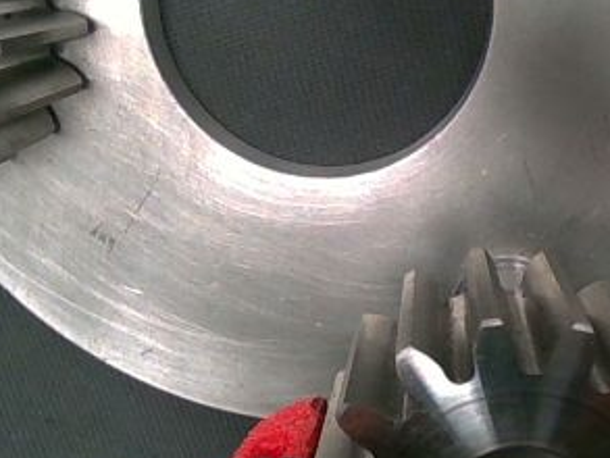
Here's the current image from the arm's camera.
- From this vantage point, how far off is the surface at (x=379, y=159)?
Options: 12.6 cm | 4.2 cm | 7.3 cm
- 12.6 cm
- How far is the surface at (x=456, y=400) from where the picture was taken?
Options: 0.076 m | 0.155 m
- 0.076 m
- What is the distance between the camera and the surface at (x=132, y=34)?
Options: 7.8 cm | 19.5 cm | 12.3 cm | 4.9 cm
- 12.3 cm
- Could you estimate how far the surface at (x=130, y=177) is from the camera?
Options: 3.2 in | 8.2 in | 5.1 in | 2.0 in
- 5.1 in
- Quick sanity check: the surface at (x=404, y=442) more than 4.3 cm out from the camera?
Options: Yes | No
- Yes
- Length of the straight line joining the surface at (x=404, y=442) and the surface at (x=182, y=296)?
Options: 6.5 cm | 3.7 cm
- 6.5 cm
